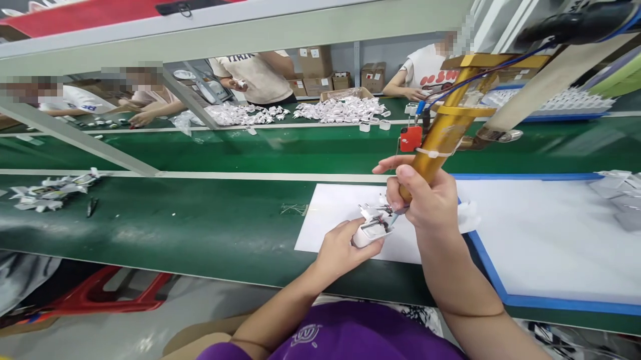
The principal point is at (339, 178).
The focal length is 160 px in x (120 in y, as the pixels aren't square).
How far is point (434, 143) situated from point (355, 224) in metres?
0.19

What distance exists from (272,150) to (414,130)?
708 millimetres

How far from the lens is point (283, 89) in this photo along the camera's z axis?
3.323 feet

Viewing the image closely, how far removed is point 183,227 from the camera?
0.47m

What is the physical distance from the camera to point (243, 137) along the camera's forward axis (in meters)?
0.81

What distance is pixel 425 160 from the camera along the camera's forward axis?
0.490ft

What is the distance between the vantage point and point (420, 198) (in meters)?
0.15

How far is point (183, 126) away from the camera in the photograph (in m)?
0.87

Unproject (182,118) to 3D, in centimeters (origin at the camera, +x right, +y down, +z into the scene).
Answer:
(-84.1, -43.0, 87.3)

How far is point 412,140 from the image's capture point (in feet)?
0.46

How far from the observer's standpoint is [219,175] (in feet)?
1.90

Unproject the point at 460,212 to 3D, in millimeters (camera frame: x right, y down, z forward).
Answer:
(281, 103, 377)

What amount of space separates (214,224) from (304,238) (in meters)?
0.27

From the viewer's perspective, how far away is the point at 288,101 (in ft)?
3.74

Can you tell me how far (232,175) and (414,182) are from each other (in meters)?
0.60

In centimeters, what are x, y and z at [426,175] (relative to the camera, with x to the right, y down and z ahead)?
(8.5, -0.4, 15.8)

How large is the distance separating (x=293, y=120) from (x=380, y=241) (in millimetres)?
880
